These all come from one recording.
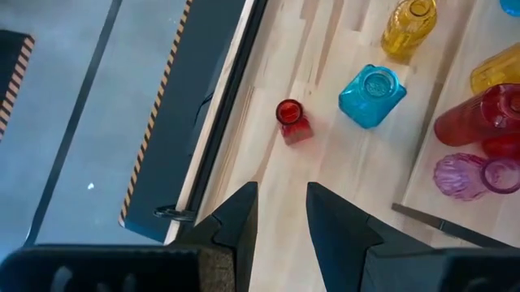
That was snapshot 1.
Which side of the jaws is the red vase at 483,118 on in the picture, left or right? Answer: right
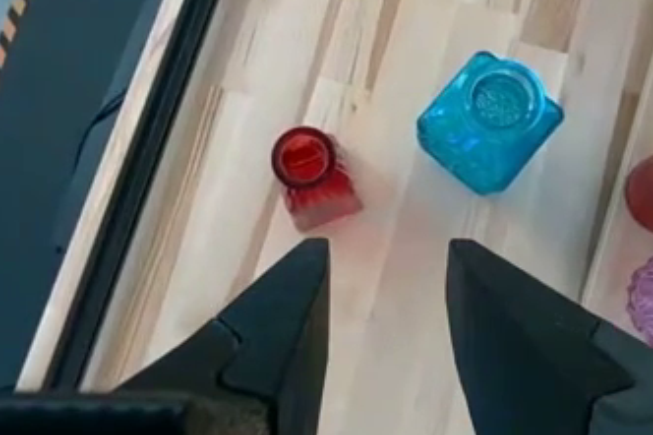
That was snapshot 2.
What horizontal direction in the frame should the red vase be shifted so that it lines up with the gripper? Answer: right
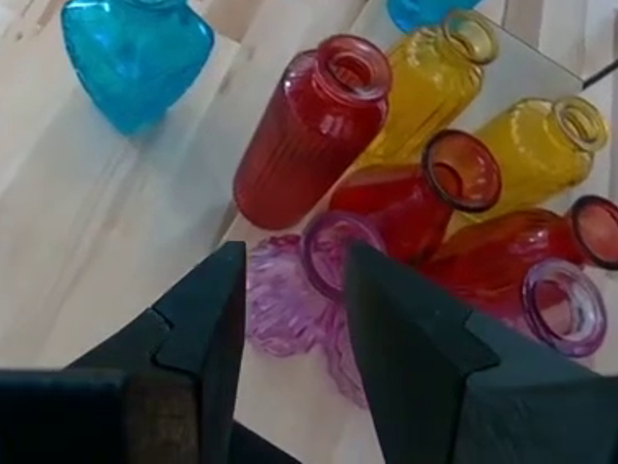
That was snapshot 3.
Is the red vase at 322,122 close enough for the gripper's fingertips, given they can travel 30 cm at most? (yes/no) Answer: yes
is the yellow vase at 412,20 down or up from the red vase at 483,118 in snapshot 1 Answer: up
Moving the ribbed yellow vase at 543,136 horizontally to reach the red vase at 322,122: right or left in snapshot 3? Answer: left
